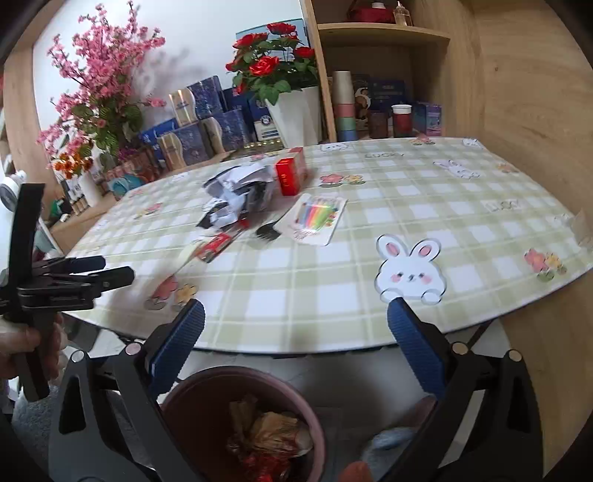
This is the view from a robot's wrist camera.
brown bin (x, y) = (193,400)
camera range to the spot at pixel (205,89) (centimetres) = 68.4
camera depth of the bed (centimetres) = not found
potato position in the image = potato not found
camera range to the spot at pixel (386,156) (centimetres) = 45.2
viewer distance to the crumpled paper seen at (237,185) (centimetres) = 29.5
